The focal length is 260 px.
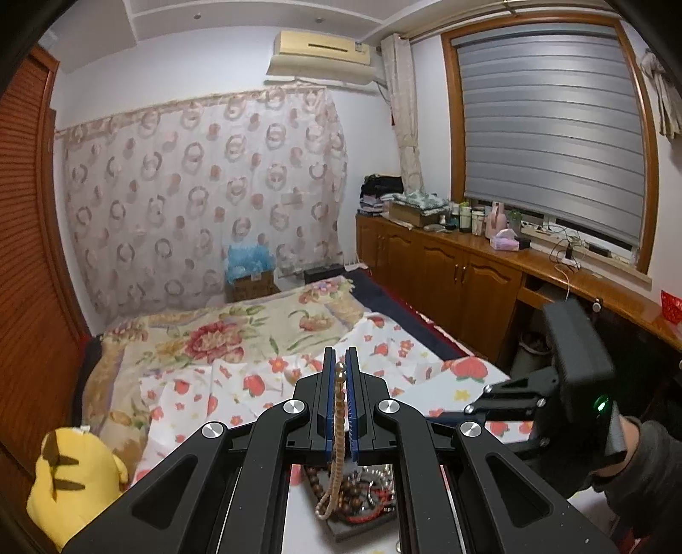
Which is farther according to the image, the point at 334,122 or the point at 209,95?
the point at 334,122

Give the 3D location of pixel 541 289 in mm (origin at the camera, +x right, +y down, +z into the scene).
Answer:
(1022, -5, 1051)

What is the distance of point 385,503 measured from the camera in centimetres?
22.4

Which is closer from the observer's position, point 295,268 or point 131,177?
point 131,177

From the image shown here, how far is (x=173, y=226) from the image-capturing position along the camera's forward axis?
5.152 feet

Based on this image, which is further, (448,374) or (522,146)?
(522,146)

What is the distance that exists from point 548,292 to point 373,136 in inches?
73.99

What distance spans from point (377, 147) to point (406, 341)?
1856 millimetres

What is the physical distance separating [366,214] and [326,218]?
14.01 inches

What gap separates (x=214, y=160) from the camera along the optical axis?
5.096 ft

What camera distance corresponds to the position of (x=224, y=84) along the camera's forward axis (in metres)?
1.339

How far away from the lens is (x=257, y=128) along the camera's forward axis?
160.5 centimetres

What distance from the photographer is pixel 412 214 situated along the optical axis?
1687 mm

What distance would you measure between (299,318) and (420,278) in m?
0.962

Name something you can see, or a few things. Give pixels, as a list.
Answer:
- pale beaded necklace (338,431)

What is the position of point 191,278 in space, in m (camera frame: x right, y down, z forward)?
(-1.140, -0.092, 1.770)

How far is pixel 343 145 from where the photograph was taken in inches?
76.56

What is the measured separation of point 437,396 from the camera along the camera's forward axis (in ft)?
1.325
